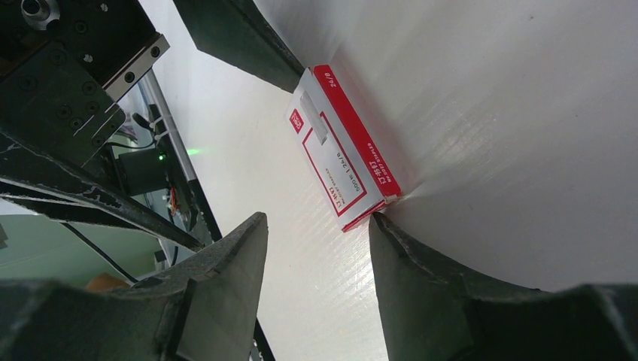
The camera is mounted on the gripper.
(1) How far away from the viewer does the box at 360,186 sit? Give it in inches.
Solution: 5.4
